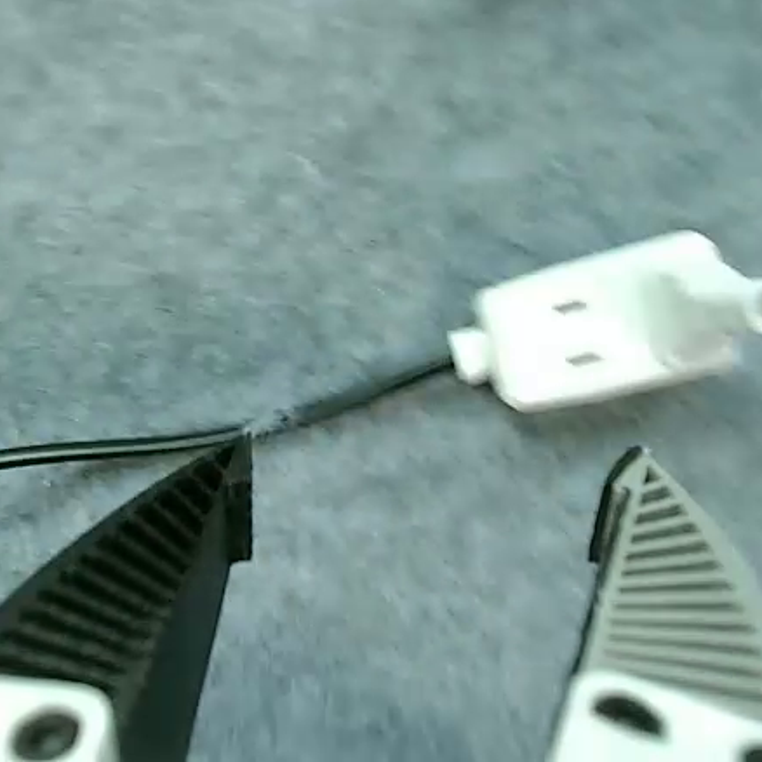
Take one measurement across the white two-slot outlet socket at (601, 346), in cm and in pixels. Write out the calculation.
True size ≈ 3.0 cm
Edges: (579, 261), (614, 396)
Size in the image = √((614 − 579)² + (396 − 261)²) = 139 px
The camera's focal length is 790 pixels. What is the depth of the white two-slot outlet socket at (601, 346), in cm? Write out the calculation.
Depth = focal length × true size ÷ size in the image = 790 × 3.0 ÷ 139 = 17.1 cm
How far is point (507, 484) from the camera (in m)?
0.19
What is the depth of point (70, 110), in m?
0.20
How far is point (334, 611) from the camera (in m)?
0.20
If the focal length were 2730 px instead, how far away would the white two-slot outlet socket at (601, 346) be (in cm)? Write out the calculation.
Depth = focal length × true size ÷ size in the image = 2730 × 3.0 ÷ 139 = 58.9 cm
